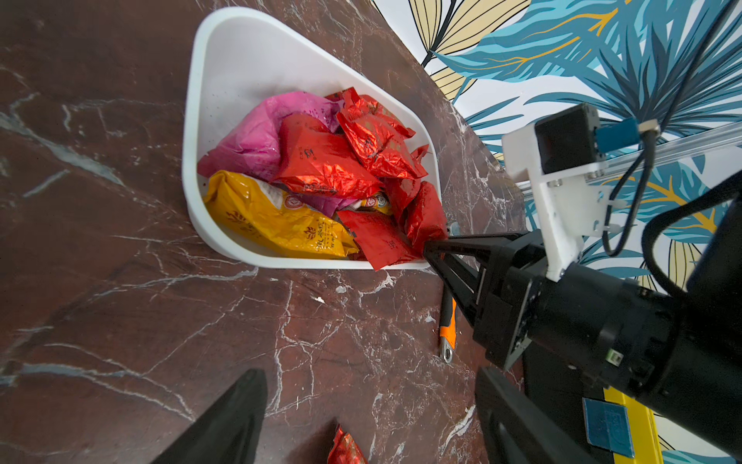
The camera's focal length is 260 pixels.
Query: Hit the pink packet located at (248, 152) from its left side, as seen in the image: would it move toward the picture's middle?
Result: yes
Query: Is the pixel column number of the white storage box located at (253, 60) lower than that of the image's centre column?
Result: yes
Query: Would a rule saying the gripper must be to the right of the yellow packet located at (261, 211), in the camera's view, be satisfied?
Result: yes
